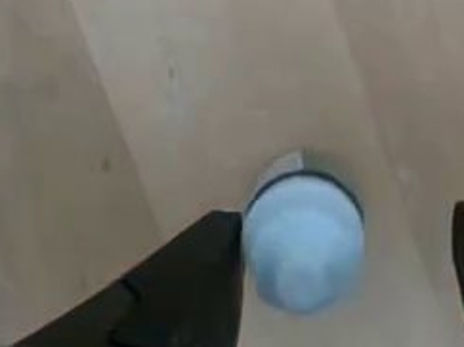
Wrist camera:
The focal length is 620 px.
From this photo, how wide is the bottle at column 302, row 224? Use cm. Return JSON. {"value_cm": 1.8}
